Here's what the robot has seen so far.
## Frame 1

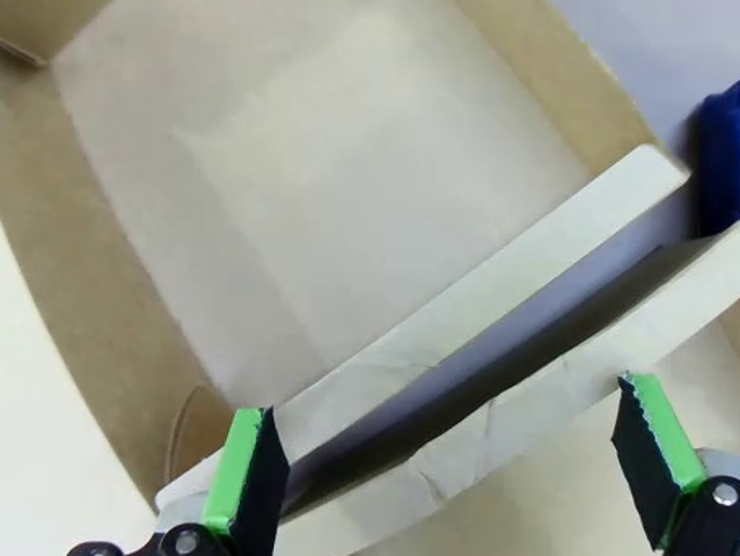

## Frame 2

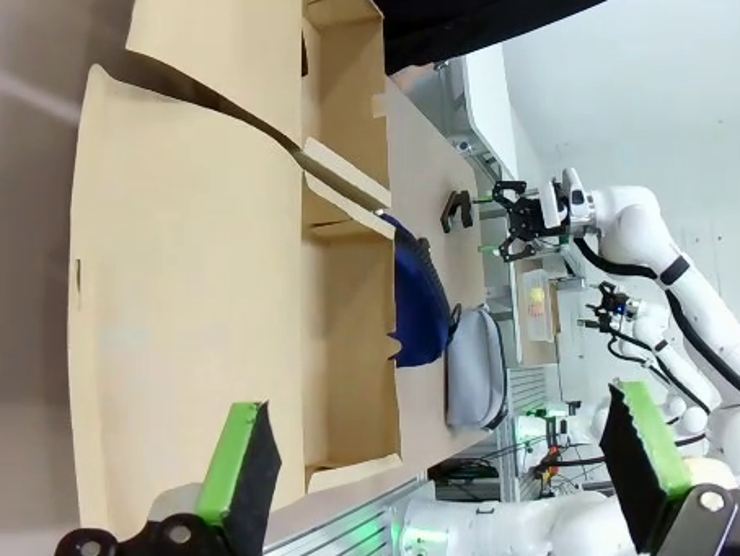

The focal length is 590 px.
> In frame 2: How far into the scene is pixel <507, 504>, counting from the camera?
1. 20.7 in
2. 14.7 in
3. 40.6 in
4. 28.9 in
3
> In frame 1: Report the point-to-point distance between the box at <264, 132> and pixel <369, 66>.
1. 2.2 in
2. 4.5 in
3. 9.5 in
1
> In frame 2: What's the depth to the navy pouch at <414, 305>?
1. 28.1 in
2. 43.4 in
1
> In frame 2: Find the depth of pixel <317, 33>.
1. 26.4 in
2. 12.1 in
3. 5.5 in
1
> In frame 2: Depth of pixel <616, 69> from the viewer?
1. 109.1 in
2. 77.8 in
1
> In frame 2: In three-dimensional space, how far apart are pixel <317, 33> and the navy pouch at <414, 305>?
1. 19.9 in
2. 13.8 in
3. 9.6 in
2
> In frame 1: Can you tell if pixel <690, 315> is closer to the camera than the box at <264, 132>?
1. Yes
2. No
1
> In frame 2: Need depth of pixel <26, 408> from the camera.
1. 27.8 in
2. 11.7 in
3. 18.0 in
2
